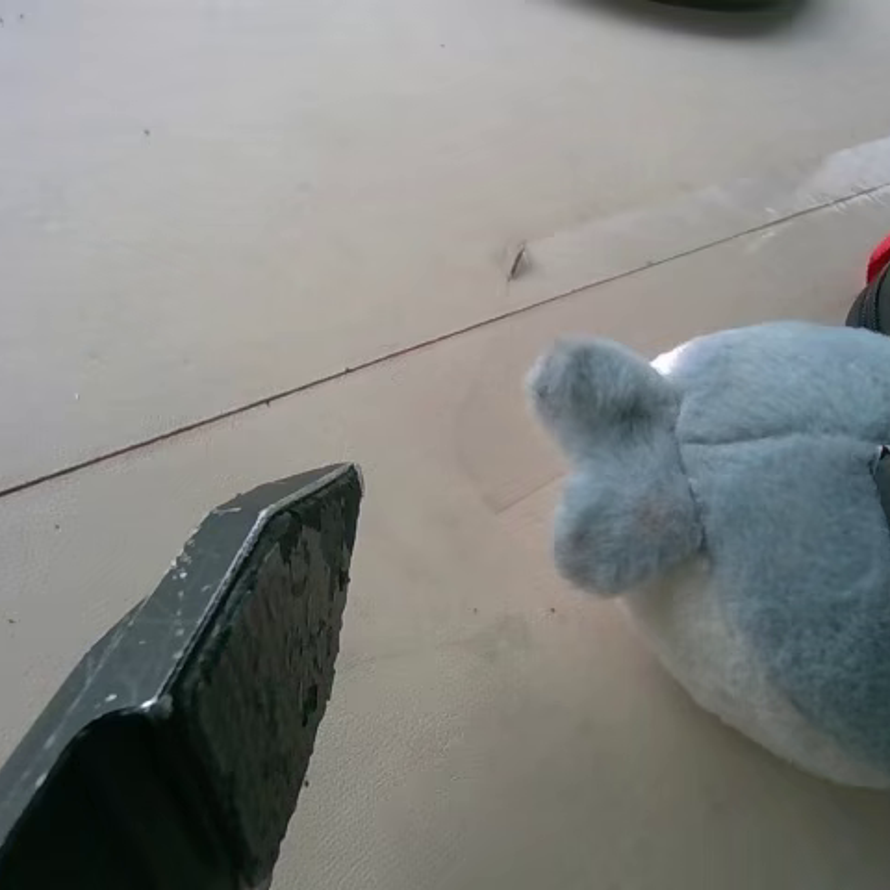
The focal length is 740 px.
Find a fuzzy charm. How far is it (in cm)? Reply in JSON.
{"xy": [722, 508], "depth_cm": 10.4}
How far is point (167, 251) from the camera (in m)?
0.165
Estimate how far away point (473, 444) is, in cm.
16.1
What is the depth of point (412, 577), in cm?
13.9
